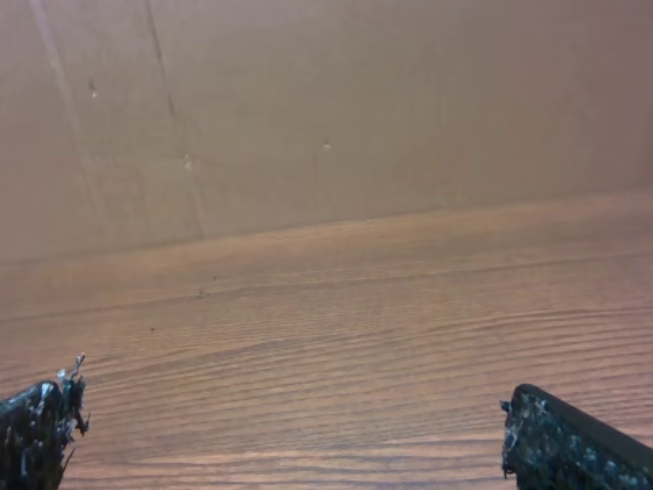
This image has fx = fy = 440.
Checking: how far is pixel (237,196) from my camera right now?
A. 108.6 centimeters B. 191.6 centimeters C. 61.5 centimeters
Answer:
C
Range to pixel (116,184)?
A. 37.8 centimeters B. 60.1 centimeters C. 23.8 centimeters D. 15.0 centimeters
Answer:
B
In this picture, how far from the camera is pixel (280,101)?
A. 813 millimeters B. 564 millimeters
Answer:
B
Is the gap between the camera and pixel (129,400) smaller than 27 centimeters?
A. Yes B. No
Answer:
B
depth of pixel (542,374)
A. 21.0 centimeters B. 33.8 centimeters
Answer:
B
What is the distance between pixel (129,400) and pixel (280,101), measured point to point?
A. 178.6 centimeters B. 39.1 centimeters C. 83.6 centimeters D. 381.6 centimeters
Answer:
B
